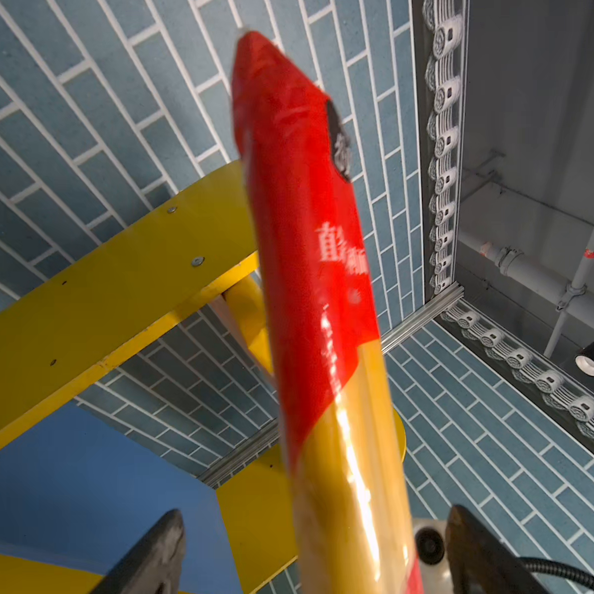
planar TCP move to the bag located at (313, 260) ... right 0.002 meters, then up 0.054 meters
the bag located at (313, 260) distance along gripper axis ... 0.054 meters
